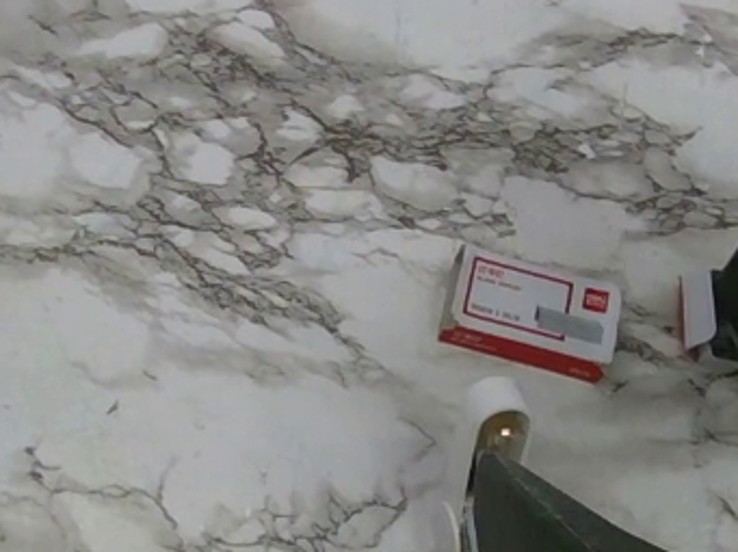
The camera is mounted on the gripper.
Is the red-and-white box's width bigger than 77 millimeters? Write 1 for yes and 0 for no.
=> 0
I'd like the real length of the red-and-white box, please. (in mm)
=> 69
